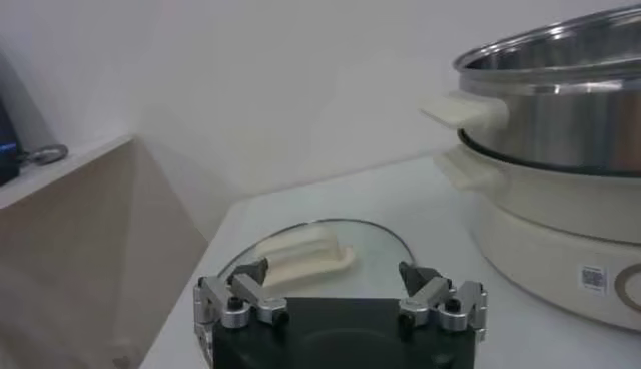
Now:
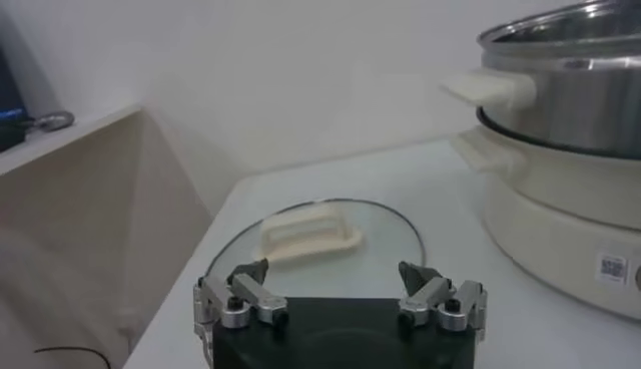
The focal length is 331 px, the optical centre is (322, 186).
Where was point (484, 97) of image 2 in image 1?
[460, 121]
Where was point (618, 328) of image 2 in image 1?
[604, 336]
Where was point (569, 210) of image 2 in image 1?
[548, 223]
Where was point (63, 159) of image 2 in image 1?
[57, 191]
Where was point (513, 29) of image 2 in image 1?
[486, 52]
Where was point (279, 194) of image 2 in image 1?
[273, 216]
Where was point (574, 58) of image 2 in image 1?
[541, 84]
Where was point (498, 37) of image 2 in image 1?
[472, 61]
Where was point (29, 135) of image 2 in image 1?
[23, 170]
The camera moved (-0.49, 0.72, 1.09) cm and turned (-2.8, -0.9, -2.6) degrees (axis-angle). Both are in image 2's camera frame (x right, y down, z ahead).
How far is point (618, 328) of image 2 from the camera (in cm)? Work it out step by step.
Match in image 1: (604, 336)
Lens distortion: small
With the camera's turn undone = (604, 336) rotated by (2.8, 0.9, 2.6) degrees = (600, 331)
Shift in x = 600 - 618 = -18 px
Pixels from centre = 600 - 322 = 278 px
Depth = (focal length * move right - pixels from centre * move ahead) / shift = (331 * (-0.49) - 278 * 1.09) / (-18) = (-162.19 - 303.02) / (-18) = -465.21 / (-18) = 25.8 cm
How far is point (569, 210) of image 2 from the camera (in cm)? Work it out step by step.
Match in image 1: (548, 223)
Lens distortion: small
With the camera's turn undone = (548, 223) rotated by (2.8, 0.9, 2.6) degrees = (553, 217)
Shift in x = 553 - 569 = -16 px
Pixels from centre = 553 - 322 = 231 px
Depth = (focal length * move right - pixels from centre * move ahead) / shift = (331 * (-0.49) - 231 * 1.09) / (-16) = (-162.19 - 251.79) / (-16) = -413.98 / (-16) = 25.9 cm
